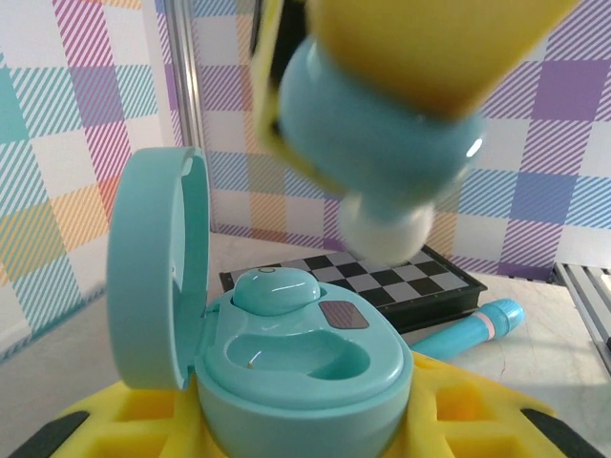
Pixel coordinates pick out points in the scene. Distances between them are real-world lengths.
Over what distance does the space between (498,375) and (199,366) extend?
18.70 inches

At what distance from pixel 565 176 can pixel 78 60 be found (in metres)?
0.799

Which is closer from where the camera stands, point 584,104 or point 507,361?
point 507,361

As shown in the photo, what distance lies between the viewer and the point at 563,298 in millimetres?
576

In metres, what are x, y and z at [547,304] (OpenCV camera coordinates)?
(0.374, 0.113, 0.561)

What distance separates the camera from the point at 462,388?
0.068m

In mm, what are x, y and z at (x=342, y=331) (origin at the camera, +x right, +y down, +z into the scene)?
(8, 19, 72)

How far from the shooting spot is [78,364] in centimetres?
46.9

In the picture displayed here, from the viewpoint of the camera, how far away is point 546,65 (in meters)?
0.574

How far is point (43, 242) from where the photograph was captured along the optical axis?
53.8cm

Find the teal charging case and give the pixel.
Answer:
(296, 372)

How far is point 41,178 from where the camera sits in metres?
0.527

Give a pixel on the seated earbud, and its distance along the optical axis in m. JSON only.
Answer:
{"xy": [277, 289], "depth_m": 0.083}

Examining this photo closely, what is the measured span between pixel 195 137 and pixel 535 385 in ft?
2.393

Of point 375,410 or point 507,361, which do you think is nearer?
point 375,410

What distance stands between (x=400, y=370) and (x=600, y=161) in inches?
28.48

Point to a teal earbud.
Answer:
(381, 143)

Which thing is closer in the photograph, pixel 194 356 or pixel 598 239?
pixel 194 356

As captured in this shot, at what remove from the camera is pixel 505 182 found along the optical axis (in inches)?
25.88

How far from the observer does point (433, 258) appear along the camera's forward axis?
0.618 m
